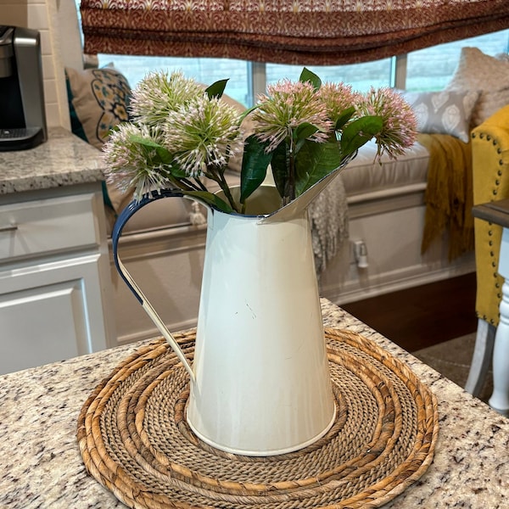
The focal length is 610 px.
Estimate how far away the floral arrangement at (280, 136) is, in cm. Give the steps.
Edges: (103, 144), (414, 140)
True span ≈ 26.9 cm
Span in the image = √((414 - 103)² + (144 - 140)²) = 311 px
Depth = focal length · true span / span in the image = 610 · 26.9 / 311 = 52.8 cm
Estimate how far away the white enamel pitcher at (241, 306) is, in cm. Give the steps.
Edges: (224, 213), (224, 451)
True span ≈ 22.2 cm
Span in the image = 451 - 213 = 238 px
Depth = focal length · true span / span in the image = 610 · 22.2 / 238 = 56.9 cm
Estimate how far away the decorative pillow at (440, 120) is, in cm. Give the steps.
Edges: (402, 94), (478, 94)
True span ≈ 34.9 cm
Span in the image = 478 - 402 = 76 px
Depth = focal length · true span / span in the image = 610 · 34.9 / 76 = 280.1 cm
